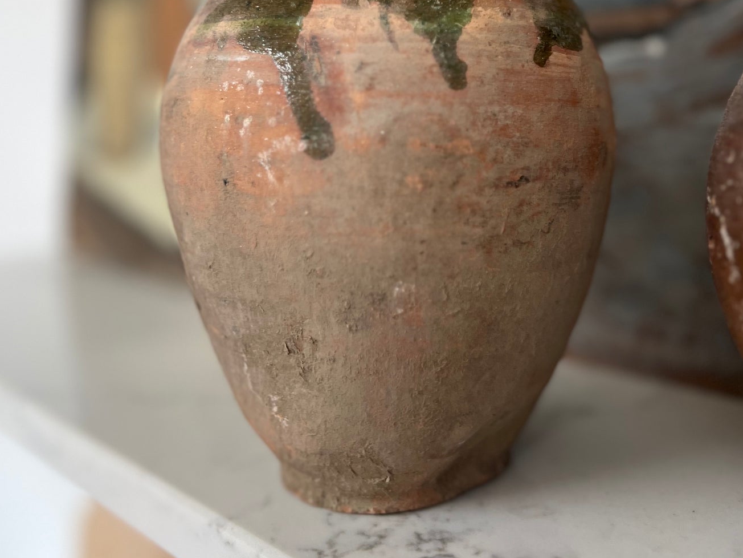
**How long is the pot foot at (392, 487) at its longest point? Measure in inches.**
about 3.1 in

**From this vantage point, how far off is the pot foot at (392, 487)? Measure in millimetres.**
about 462 mm

